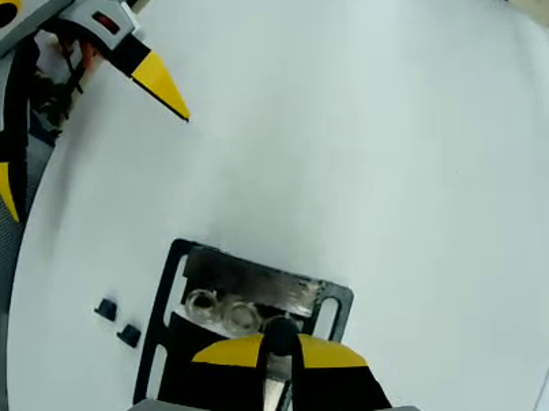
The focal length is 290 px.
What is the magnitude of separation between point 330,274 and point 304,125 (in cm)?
11.9

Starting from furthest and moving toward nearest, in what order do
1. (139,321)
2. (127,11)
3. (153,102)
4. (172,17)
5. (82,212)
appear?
(172,17)
(153,102)
(82,212)
(139,321)
(127,11)

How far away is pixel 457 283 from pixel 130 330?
0.26 metres

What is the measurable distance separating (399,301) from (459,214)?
0.09 m

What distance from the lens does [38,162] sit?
24.0cm

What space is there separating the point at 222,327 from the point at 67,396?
206 mm

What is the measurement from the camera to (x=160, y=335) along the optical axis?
18.9 cm

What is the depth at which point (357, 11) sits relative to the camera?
266 millimetres

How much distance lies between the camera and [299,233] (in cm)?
20.8

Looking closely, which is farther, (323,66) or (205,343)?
(323,66)

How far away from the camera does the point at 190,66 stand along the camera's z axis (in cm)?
25.3

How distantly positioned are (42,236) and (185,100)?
0.20m

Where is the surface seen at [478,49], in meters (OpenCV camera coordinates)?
(0.251, -0.189, 0.250)

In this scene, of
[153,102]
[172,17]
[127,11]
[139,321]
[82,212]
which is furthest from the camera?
[172,17]

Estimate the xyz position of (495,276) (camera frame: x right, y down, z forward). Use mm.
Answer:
(188, 62, 189)

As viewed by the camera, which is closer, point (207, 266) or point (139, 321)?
point (207, 266)

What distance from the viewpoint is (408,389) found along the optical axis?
0.17 metres

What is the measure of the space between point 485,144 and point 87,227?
374 mm

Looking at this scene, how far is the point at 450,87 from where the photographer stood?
9.27 inches

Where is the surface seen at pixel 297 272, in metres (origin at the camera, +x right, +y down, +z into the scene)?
(0.016, 0.048, 0.200)

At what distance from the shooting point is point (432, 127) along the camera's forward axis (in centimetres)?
22.5

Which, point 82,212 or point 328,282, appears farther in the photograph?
point 82,212

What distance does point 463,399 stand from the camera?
163mm
